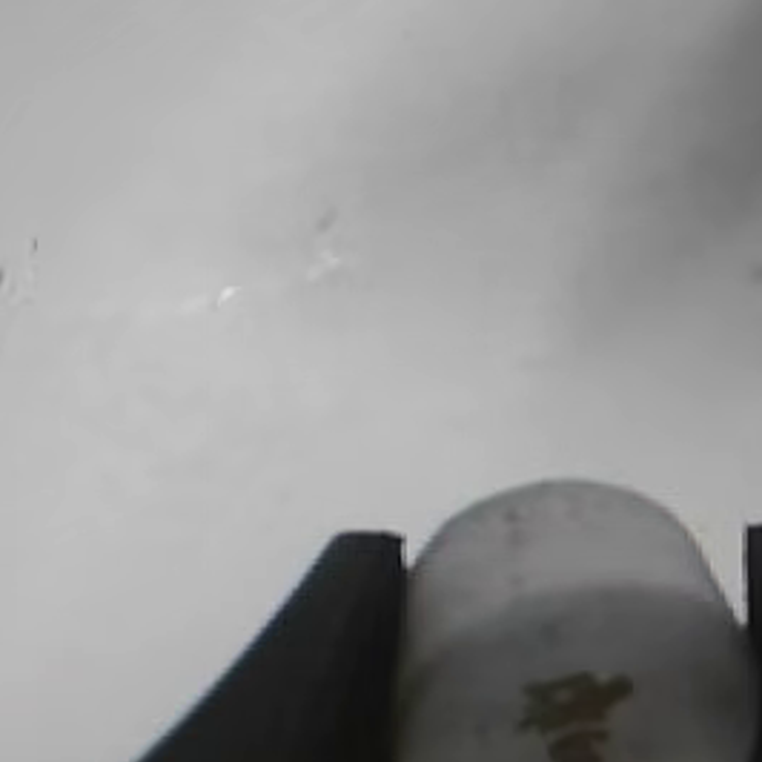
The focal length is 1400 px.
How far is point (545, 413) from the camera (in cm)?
17.1
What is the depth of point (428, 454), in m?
0.175
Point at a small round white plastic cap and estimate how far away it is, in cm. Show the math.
Position in the image: (577, 688)
Opposite edges: (396, 684), (754, 684)
Span in the image = 754 - 396 = 358 px
Physical span ≈ 2.7 cm
Distance = focal length * physical span / span in the image = 1400 * 2.7 / 358 = 10.6 cm
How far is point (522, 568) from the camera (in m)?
0.107
